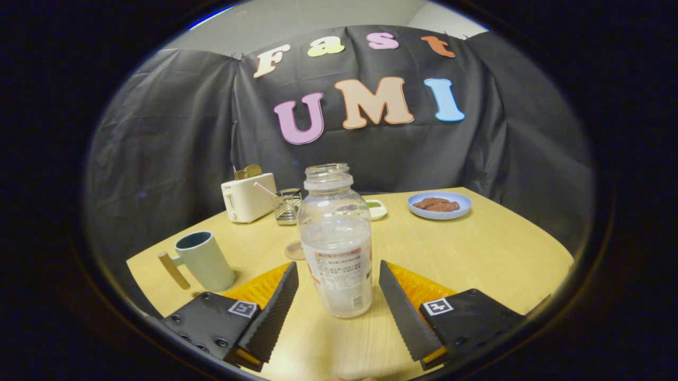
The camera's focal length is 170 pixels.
Relative to the camera, point 304,285 sits at a depth of 0.229 m.
Point 252,299 and point 229,231 are 0.525 m apart.
Of point 252,299 and point 379,205, the one in front from the camera's view is point 252,299.
Checking point 349,205 against point 348,72, the one with less depth is point 349,205.
The real-world distance between point 379,205 and point 232,207 is approximately 0.508 m.
From the viewpoint of this photo, point 232,207 is 0.531 m away.
Along the camera's viewing axis, point 229,231 is 0.486 m out.
